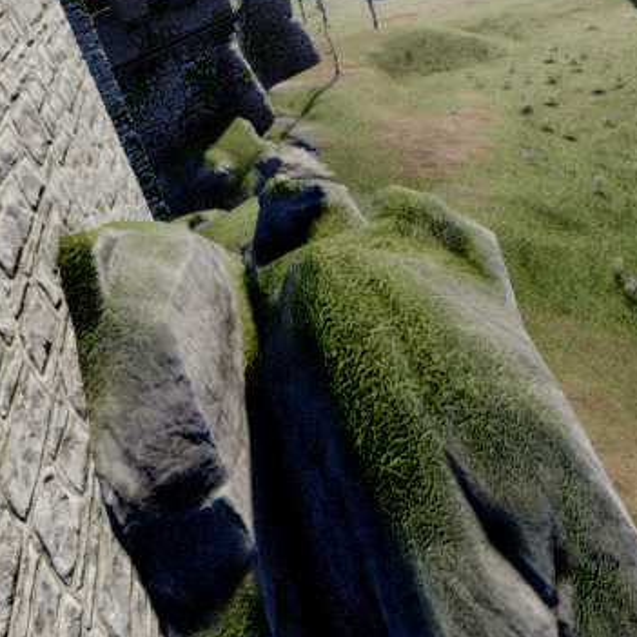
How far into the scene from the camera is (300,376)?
543cm

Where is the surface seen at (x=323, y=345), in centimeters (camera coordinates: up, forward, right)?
(-20, 514, 2)

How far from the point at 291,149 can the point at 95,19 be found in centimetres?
1207

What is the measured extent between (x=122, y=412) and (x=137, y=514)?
2.54 ft

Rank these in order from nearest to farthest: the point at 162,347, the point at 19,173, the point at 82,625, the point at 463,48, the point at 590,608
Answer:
the point at 82,625 → the point at 19,173 → the point at 162,347 → the point at 590,608 → the point at 463,48

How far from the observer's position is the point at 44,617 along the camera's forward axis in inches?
125

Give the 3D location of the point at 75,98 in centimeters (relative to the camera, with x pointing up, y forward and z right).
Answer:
(282, 681, -312)

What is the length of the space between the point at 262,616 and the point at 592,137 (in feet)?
98.2

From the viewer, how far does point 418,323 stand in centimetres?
557

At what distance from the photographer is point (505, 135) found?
28275 mm

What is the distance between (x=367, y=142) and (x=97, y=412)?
2766cm

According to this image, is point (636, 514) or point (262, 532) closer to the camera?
point (262, 532)

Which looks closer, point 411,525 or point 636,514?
point 411,525

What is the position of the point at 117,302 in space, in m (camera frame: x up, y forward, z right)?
(0.15, 4.86, -1.75)

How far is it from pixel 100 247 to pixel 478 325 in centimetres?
381

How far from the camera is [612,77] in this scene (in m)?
33.5

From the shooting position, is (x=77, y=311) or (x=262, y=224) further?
(x=262, y=224)

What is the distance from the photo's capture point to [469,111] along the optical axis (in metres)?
30.6

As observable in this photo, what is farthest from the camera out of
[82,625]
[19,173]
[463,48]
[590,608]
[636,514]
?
[463,48]

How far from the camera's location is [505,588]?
5.01 meters

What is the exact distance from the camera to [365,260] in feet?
19.7

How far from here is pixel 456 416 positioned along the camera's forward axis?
5202 mm

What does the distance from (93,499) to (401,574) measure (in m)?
2.30
